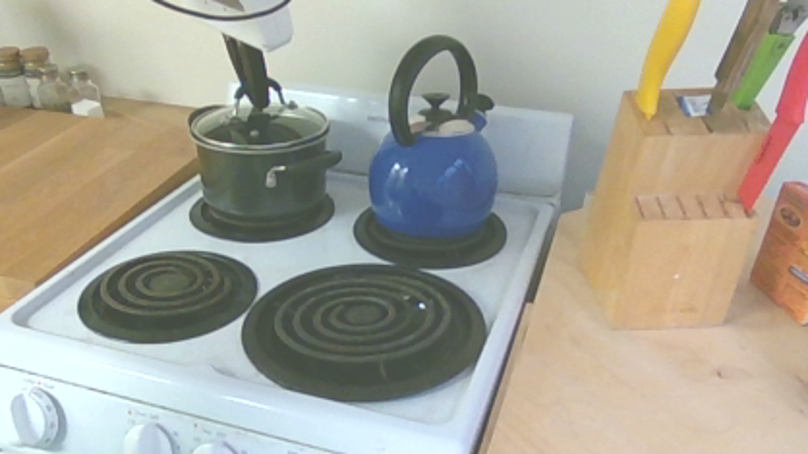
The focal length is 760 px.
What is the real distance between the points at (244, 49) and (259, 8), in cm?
9.7
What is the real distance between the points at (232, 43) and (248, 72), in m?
0.04
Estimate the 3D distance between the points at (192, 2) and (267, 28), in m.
0.16
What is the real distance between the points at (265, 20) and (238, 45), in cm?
9.9
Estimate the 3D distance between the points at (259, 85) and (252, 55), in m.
0.04
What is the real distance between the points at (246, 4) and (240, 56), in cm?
11.9
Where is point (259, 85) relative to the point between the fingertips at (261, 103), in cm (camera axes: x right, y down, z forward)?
0.1, -1.3, -2.7
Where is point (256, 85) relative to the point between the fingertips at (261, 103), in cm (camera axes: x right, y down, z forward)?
-0.3, -1.2, -3.1
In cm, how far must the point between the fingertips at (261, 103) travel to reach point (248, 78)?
4.2
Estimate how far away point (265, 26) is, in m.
0.77
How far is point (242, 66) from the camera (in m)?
0.88
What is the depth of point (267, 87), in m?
0.91
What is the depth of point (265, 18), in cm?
76.8
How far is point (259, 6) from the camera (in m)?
0.76
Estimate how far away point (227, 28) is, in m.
0.84
